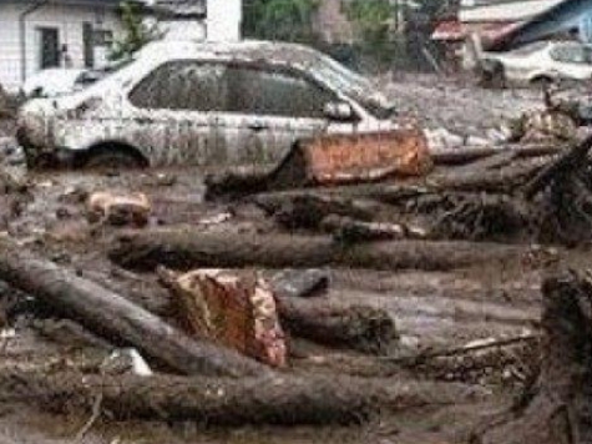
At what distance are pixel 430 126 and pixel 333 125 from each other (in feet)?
3.76

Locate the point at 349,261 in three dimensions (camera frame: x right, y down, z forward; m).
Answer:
(0.35, 0.26, 10.08)

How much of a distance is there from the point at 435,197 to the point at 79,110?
5.27 meters

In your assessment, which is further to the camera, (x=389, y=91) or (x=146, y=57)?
(x=389, y=91)

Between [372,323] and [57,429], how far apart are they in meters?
1.82

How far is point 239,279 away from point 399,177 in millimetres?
4640

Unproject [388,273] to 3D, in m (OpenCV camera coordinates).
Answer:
(0.60, 0.34, 9.96)

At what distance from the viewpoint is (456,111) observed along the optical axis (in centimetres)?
2326

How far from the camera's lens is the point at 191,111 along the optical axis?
1477cm

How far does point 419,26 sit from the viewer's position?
165ft

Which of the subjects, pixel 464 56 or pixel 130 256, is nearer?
pixel 130 256

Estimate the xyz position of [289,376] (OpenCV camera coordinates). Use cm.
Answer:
(-3, 68, 677)

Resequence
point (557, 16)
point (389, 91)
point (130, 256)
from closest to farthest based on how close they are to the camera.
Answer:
point (130, 256) → point (389, 91) → point (557, 16)

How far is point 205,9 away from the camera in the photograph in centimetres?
4149

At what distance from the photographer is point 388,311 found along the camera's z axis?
28.9ft

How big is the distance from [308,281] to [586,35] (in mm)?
27207

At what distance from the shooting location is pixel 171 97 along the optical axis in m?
14.8

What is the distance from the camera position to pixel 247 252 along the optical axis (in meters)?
10.1

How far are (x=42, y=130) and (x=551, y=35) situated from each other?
22389mm

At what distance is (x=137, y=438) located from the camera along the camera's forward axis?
21.4ft

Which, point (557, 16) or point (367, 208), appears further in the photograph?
point (557, 16)

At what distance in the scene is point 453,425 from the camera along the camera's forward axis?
6085 mm

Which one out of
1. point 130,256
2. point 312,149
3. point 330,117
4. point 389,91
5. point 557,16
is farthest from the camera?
point 557,16
